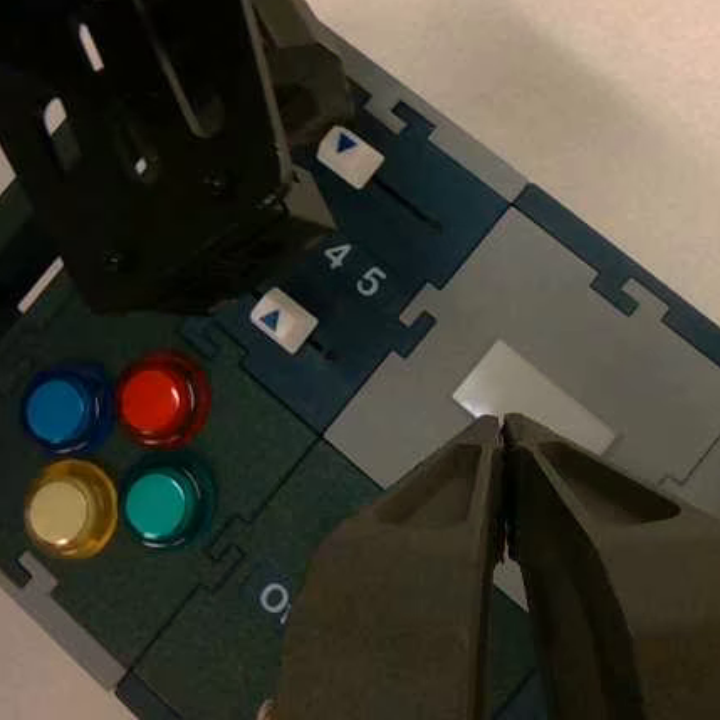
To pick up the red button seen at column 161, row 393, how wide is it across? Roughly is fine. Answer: Something like 3 centimeters.
